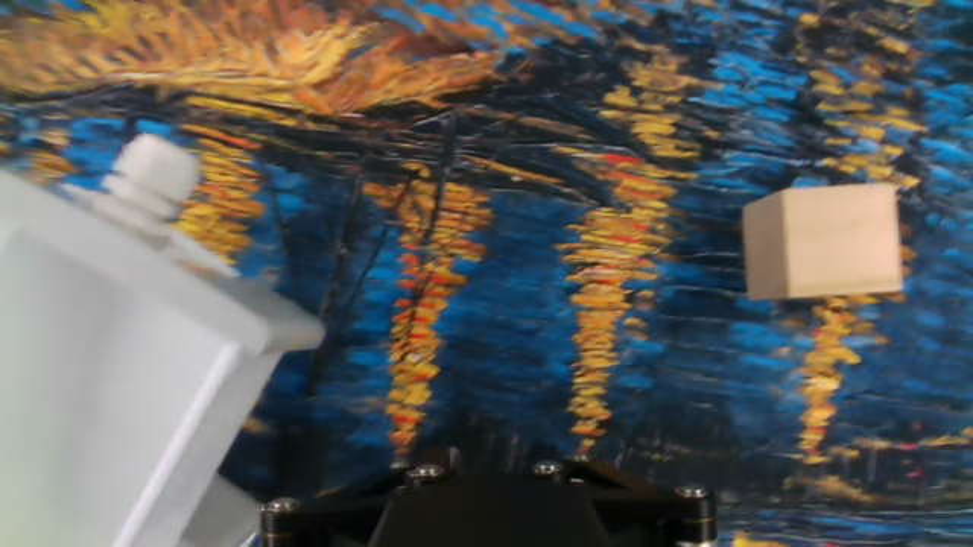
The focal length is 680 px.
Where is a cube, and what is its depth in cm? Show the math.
Position in the image: (818, 230)
Endpoints: (818, 187), (825, 296)
Size in pixels = sqrt((825 - 818)^2 + (296 - 187)^2) = 109 px
Physical size ≈ 6.0 cm
Distance = focal length * physical size / size in pixels = 680 * 6.0 / 109 = 37.4 cm
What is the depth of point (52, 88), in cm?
44.1
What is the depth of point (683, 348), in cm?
43.2
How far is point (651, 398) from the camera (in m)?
0.431
